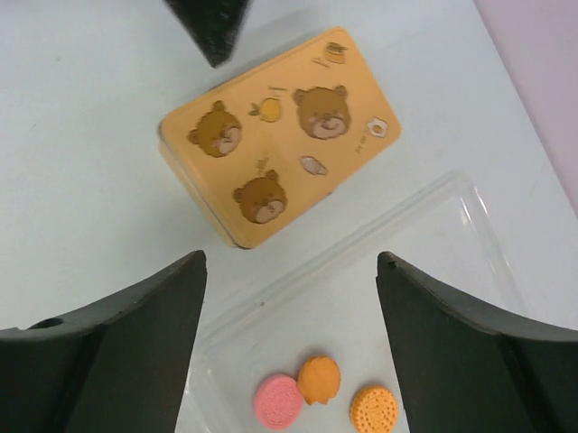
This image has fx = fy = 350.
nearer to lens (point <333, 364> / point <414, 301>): point <414, 301>
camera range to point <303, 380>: 31 centimeters
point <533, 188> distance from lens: 48 centimeters
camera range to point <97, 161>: 28 centimeters
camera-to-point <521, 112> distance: 48 centimeters
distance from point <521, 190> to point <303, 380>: 38 centimeters
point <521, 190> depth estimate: 47 centimeters
